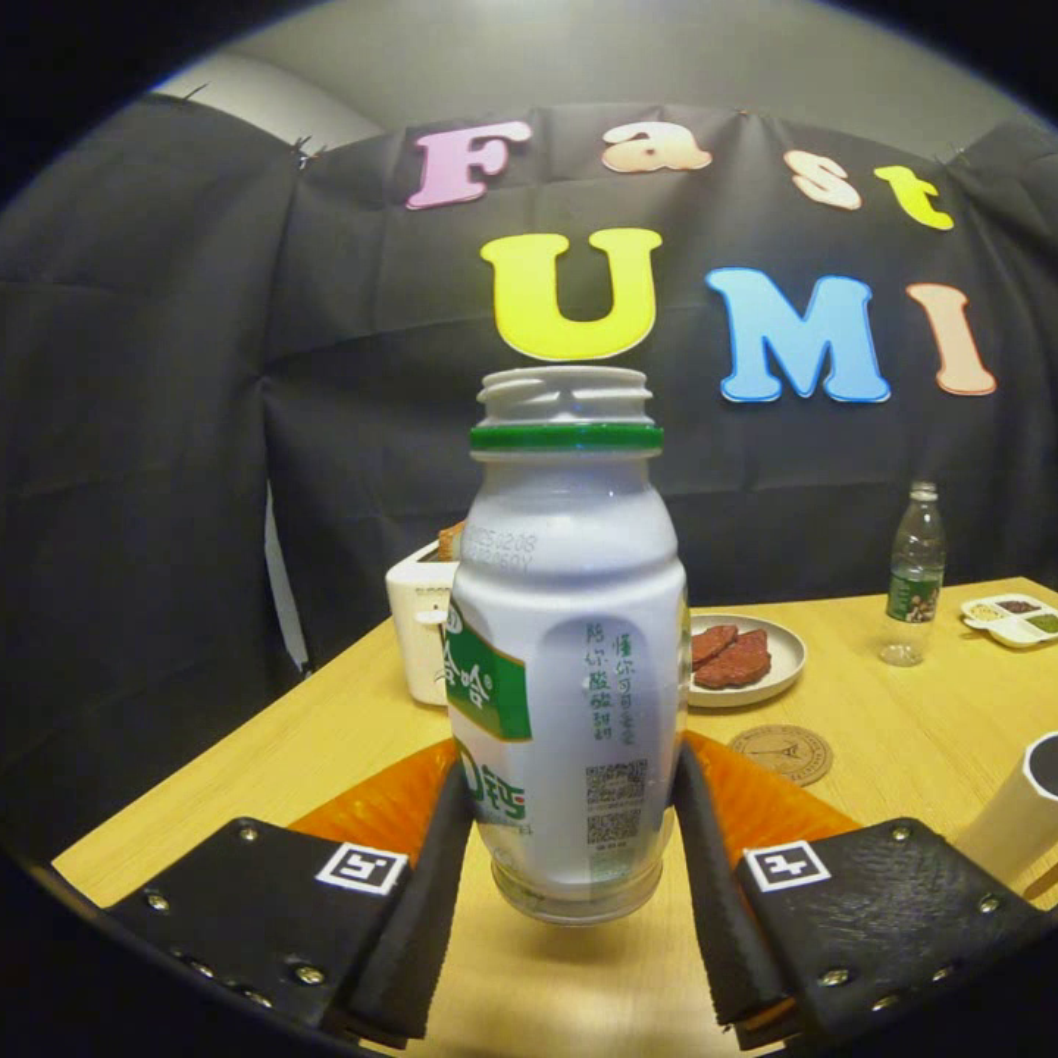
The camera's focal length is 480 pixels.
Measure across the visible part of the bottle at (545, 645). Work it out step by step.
True size ≈ 5.0 cm
Edges: (444, 645), (686, 645)
Apparent size = 686 − 444 = 242 px
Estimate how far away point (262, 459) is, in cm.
69.4
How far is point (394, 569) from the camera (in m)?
0.396
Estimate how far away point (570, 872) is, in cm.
10.0
